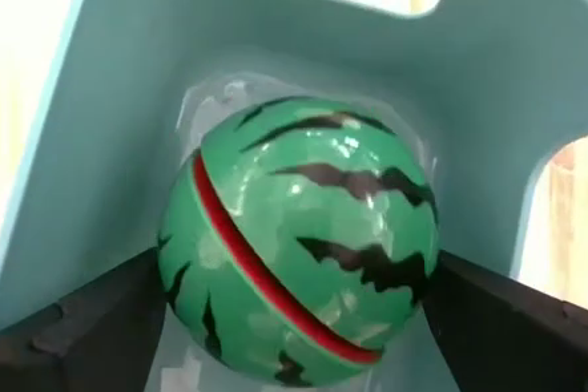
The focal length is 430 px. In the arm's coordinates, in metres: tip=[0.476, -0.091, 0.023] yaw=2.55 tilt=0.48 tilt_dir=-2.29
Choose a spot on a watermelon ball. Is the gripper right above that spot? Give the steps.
Watermelon ball: pixel (297, 249)
Going straight down, the gripper lands at: (297, 270)
Error right in the picture ≈ -0.006 m
Error up in the picture ≈ 0.005 m
Picture right, in the arm's axes = (cos(yaw), sin(yaw)) = (cos(2.55), sin(2.55)) = (-0.830, 0.558)
Picture up, in the arm's axes = (-sin(yaw), cos(yaw)) = (-0.558, -0.830)
Move = error right · picture right + error up · picture up = -0.006 · (-0.830, 0.558) + 0.005 · (-0.558, -0.830) = (0.002, -0.007) m
New position = tip + move = (0.476, -0.091) + (0.002, -0.007) = (0.478, -0.098) m
Distance to move = √(0.002² + (-0.007)²) = 0.007 m
Lined up (within 0.02 m)? 0.007 < 0.02, so yes
